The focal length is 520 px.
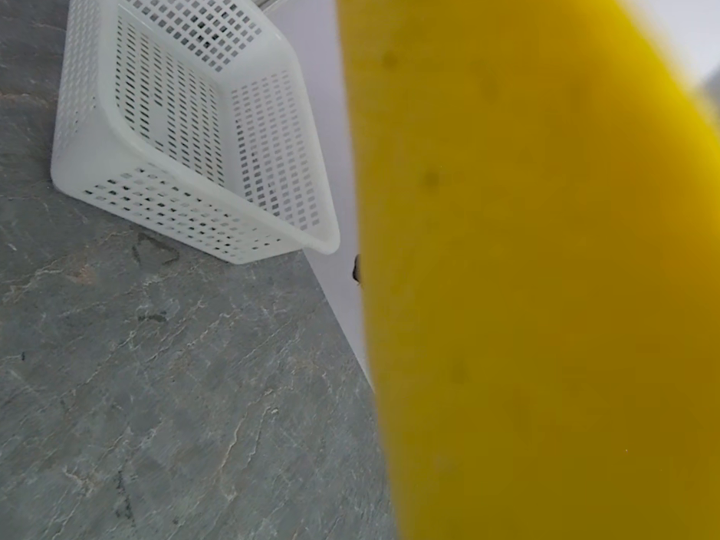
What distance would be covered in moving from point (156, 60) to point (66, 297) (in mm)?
326

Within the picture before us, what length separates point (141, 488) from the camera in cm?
42.7

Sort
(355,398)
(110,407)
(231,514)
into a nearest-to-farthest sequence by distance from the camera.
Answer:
(110,407)
(231,514)
(355,398)

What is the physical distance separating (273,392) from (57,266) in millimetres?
217

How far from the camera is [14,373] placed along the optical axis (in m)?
0.40

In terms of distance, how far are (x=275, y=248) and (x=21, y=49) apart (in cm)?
26.0

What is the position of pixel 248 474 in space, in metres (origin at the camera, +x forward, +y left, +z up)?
(0.505, 0.085, -0.158)

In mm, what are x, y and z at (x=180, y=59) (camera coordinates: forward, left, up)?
(697, 214, 249)

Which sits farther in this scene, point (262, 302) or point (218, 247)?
point (262, 302)

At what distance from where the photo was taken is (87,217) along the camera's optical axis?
0.49 metres

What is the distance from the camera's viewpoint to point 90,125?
425 millimetres

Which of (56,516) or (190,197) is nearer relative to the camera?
(56,516)

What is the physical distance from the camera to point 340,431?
0.63 metres

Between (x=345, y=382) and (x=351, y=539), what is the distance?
168mm

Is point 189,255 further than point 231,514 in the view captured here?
Yes

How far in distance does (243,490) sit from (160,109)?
38.0 cm

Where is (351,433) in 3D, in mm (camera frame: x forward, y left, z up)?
(646, 1, -173)

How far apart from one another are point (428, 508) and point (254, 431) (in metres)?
0.47

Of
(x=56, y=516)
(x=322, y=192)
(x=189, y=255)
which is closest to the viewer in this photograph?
(x=56, y=516)

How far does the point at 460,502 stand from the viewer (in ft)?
0.25

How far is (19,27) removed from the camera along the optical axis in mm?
522

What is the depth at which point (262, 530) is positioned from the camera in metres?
0.49

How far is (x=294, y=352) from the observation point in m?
0.63
